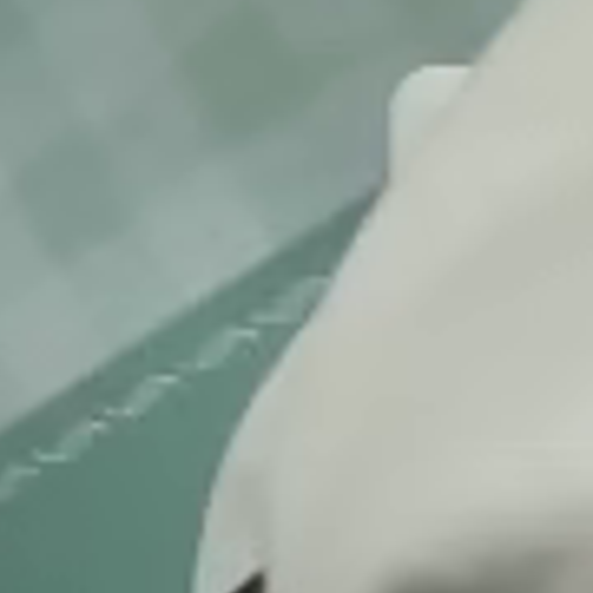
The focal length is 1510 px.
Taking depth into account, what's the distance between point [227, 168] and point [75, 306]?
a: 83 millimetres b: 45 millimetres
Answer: a
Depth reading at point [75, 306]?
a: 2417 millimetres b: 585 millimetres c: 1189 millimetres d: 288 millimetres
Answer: b
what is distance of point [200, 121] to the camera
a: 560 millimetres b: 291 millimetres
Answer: a
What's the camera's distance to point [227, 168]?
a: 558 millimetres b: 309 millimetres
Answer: a
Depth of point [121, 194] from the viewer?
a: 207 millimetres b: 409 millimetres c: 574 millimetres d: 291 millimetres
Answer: c
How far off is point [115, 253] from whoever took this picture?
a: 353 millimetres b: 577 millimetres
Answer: b
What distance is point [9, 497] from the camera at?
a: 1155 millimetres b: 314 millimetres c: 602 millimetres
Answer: c
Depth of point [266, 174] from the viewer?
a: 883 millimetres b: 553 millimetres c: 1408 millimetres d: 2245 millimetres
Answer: b
